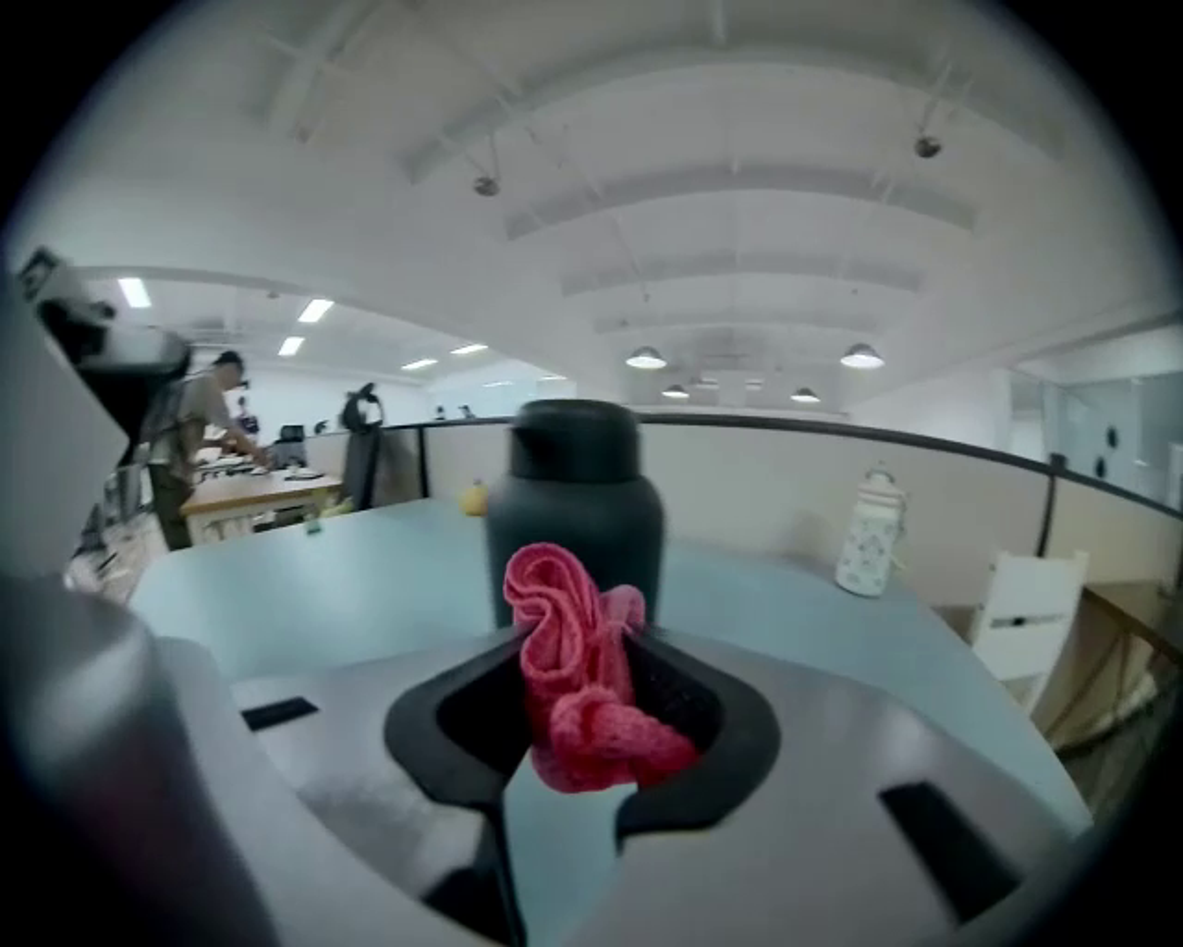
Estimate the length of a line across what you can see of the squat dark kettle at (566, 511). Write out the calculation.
Actual size ≈ 11.3 cm
Endpoints: (483, 514), (662, 508)
Size in pixels = √((662 - 483)² + (514 - 508)²) = 179 px
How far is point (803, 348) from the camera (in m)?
4.280
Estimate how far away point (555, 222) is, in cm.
256.2
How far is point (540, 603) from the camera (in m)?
0.089
